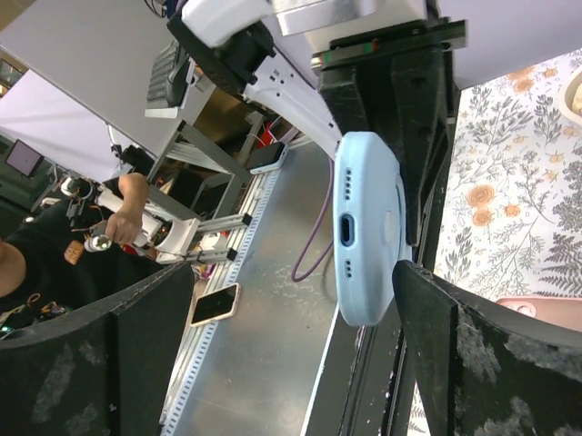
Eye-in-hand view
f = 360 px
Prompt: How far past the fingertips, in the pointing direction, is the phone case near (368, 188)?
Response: 1.4 centimetres or so.

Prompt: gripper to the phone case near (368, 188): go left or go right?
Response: From what I can see, right.

